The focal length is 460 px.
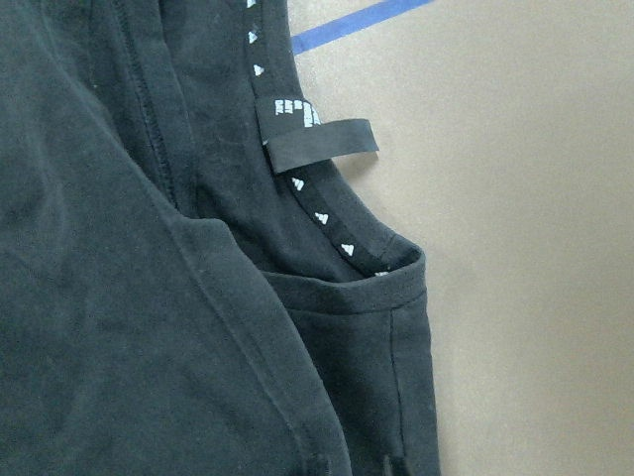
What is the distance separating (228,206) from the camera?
0.690 ft

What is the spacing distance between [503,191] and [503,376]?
3.38 inches

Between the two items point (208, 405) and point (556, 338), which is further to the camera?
point (556, 338)

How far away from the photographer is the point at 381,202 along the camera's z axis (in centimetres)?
21.8

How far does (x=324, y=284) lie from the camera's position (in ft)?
0.65

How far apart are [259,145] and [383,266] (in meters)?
0.08

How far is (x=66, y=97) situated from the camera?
0.626ft

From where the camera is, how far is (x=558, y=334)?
0.688 ft

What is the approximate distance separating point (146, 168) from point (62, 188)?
0.111 ft

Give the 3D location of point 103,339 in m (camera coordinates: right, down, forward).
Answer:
(-0.085, 0.041, 0.182)

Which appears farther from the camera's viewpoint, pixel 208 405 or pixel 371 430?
pixel 371 430

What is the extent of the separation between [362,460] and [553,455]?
3.34 inches

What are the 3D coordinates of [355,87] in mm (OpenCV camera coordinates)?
(18, -74, 228)

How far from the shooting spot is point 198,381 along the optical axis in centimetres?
17.4

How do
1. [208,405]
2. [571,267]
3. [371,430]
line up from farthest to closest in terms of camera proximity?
1. [571,267]
2. [371,430]
3. [208,405]

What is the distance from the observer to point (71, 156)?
0.609 feet

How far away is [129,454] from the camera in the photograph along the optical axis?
0.18 meters

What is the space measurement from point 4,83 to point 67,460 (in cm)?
15.9

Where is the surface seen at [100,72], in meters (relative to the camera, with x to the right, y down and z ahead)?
(-0.103, -0.077, 0.216)

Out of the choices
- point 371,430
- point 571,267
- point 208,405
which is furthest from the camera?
point 571,267

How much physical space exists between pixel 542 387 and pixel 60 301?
0.21m

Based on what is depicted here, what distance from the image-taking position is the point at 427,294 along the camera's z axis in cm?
20.2
